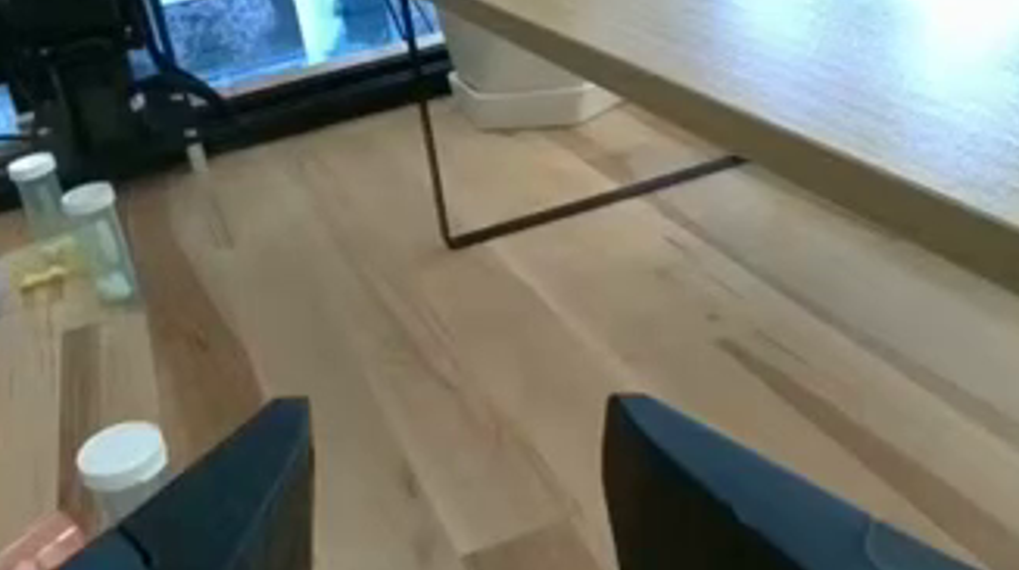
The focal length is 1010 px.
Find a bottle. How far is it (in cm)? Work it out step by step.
Pixel: (91, 200)
Opposite edges: (84, 184), (114, 299)
Apparent size = √((114 - 84)² + (299 - 184)²) = 119 px
Actual size ≈ 6.4 cm
Distance from the camera = focal length · actual size / apparent size = 1010 · 6.4 / 119 = 54.3 cm
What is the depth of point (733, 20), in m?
0.29
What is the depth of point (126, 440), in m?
0.31
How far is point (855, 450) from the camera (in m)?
0.34
